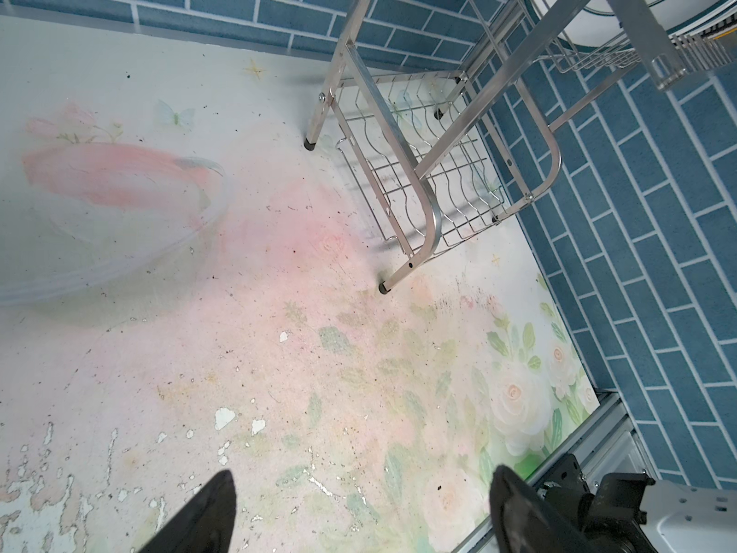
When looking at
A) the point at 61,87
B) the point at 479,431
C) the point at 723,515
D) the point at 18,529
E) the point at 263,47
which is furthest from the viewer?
the point at 263,47

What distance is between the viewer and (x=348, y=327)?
396mm

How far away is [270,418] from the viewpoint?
1.054 feet

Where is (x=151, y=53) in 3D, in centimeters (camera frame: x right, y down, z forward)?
(-26.8, -25.7, 39.6)

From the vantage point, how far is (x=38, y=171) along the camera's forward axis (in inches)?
11.87

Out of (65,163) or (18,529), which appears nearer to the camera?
(18,529)

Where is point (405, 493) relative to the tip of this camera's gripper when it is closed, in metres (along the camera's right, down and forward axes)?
(0.046, 0.190, 0.269)

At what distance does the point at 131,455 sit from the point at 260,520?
0.130 meters

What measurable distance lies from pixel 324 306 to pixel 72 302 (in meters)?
0.244

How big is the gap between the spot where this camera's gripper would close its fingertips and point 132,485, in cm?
28.5

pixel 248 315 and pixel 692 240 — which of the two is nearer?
pixel 248 315

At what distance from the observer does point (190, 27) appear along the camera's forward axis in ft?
1.466

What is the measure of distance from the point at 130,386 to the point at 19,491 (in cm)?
9.5

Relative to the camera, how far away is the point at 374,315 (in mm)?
419

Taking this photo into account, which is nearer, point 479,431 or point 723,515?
point 723,515

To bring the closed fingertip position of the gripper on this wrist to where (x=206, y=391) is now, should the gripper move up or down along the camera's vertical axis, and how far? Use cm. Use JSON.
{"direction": "down", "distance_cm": 5.2}

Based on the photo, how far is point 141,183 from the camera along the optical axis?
0.340 metres

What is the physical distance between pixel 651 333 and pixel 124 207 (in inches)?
31.86

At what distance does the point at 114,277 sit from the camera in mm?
300

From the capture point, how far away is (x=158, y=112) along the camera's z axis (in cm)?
37.5

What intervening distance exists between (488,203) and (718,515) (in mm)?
486

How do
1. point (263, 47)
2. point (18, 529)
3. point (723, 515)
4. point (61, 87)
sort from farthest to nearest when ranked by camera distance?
1. point (263, 47)
2. point (61, 87)
3. point (723, 515)
4. point (18, 529)

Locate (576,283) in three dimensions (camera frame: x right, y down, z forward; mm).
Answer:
(424, 15, 637)

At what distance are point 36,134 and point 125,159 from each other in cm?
7.3

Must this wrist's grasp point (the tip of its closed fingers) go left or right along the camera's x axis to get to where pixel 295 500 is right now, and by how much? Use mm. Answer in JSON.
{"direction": "left", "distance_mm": 74}

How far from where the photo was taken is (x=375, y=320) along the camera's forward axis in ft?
1.369

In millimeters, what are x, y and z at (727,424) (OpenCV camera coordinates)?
(578, 222, 494)
